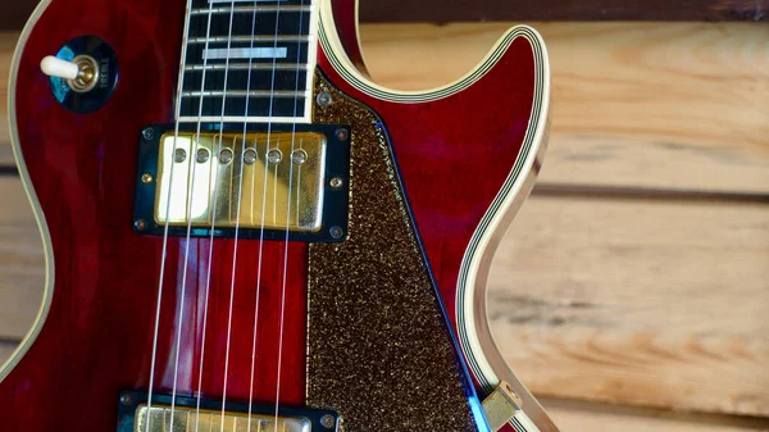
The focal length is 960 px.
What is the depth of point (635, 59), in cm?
47.5
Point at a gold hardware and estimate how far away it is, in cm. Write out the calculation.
Pixel: (227, 181)
Endpoints: (157, 181), (324, 181)
Size in the image = 324 - 157 = 167 px
Real size ≈ 6.8 cm
Distance from the camera = focal length * real size / size in the image = 960 * 6.8 / 167 = 39.1 cm
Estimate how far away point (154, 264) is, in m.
0.392
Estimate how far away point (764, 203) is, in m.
0.465
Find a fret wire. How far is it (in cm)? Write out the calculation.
Pixel: (248, 94)
Endpoints: (182, 94), (309, 94)
Size in the image = 309 - 182 = 127 px
Real size ≈ 5.3 cm
Distance from the camera = focal length * real size / size in the image = 960 * 5.3 / 127 = 40.1 cm
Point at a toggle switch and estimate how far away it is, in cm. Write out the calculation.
Pixel: (82, 73)
Endpoints: (68, 109), (98, 36)
Size in the image = sqrt((98 - 68)^2 + (109 - 36)^2) = 79 px
Real size ≈ 3.3 cm
Distance from the camera = focal length * real size / size in the image = 960 * 3.3 / 79 = 40.1 cm
